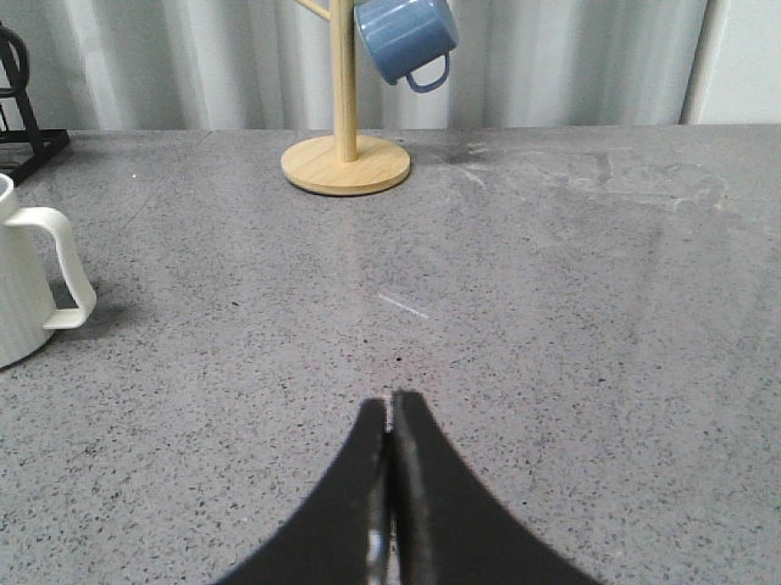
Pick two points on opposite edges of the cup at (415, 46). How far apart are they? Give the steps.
Real size ≈ 7.7 cm
Edge pixels: (366, 46), (455, 46)
Apparent size = 455 − 366 = 89 px
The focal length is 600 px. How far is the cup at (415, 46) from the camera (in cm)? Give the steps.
Depth = focal length × real size / apparent size = 600 × 7.7 / 89 = 51.9 cm
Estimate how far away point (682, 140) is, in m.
0.66
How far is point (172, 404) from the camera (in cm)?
32.8
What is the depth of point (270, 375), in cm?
34.6
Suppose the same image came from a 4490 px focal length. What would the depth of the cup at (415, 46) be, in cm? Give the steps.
Depth = focal length × real size / apparent size = 4490 × 7.7 / 89 = 388.5 cm
